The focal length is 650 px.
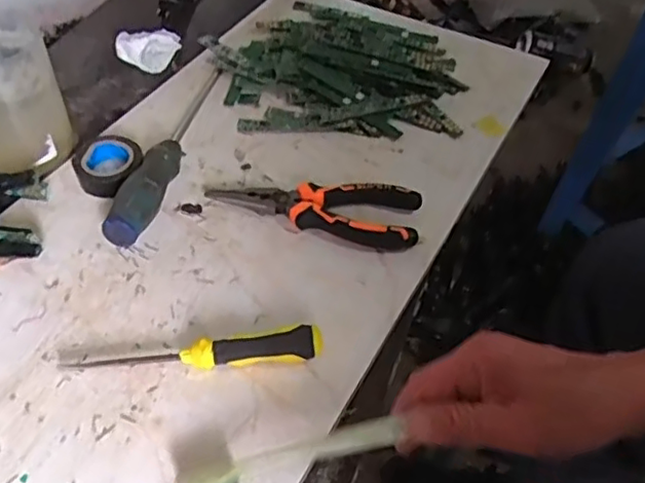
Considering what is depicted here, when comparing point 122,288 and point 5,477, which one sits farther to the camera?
point 122,288

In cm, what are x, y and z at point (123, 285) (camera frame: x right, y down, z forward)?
(-13.5, 3.0, 43.8)

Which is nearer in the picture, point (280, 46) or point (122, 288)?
point (122, 288)

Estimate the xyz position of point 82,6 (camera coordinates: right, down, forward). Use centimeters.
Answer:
(-45.4, -44.3, 125.0)

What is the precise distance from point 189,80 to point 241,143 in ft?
0.29

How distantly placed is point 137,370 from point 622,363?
0.906 ft

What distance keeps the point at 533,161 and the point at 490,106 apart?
61.1cm

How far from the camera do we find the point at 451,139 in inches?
21.54

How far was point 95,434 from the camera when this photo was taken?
36.3 centimetres

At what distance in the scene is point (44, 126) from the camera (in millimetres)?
503

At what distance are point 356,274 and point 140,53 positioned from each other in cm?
31.6

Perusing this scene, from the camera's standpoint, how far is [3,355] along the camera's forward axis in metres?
0.40

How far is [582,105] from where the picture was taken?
1085mm

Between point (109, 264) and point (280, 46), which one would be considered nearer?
point (109, 264)

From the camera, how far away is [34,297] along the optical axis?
0.43m

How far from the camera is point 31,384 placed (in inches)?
15.11

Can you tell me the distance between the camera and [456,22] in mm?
1285

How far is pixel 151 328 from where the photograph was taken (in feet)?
1.36

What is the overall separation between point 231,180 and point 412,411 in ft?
0.82

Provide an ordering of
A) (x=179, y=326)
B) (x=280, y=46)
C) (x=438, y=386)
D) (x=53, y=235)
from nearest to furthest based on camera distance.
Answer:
(x=438, y=386) → (x=179, y=326) → (x=53, y=235) → (x=280, y=46)

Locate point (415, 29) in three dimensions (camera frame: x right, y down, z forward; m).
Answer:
(0.091, -0.206, 0.645)

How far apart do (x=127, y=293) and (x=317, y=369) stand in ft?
0.46

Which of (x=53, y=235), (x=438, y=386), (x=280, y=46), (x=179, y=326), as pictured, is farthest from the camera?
(x=280, y=46)
